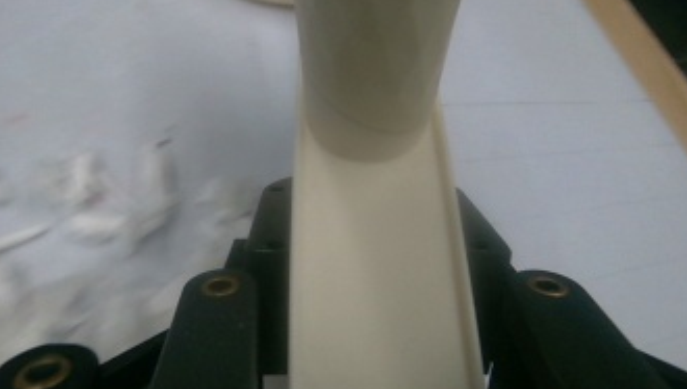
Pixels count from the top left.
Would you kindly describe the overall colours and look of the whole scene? The scene is mostly pale, with a cream-coloured piece in the centre against a whitish surface. Dark mechanical parts with brass-coloured details stand out near the bottom, and there is a tan edge at the upper right. The image is rather soft and blurry.
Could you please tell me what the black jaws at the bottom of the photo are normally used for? Gripping and holding objects
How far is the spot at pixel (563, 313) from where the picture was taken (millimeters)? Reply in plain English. The spot at pixel (563, 313) lies at roughly 68mm from the camera.
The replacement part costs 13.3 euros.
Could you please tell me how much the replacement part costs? The replacement part costs 13.3 euros.
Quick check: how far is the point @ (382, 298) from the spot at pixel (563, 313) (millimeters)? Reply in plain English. Going straight from the point @ (382, 298) to the spot at pixel (563, 313) covers 27mm.
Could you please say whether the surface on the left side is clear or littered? Littered with bits
